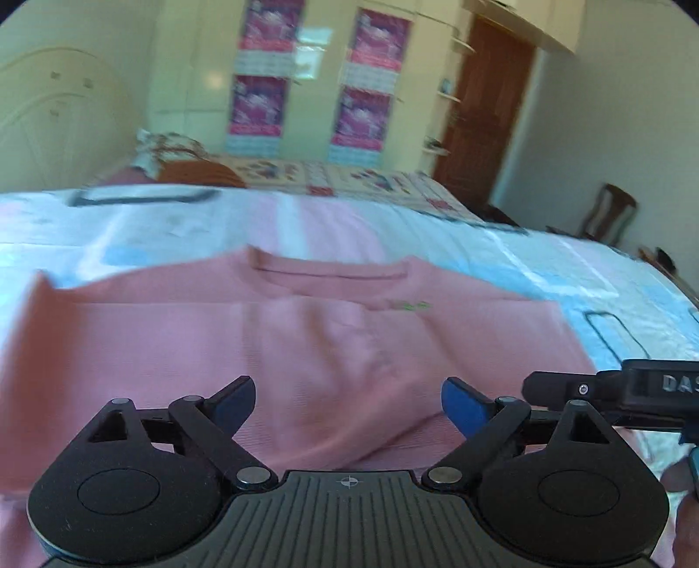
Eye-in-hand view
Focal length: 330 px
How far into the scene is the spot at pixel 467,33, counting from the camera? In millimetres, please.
Looks like 2049mm.
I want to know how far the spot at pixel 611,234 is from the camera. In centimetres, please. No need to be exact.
Approximately 189cm.
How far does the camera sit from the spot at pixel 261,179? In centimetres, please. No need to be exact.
Somewhere near 137cm.
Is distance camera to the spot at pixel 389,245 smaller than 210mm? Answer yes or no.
no
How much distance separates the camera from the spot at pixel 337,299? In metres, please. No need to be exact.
Around 0.27m.
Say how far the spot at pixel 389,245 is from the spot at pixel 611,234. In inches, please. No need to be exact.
Estimated: 99in.
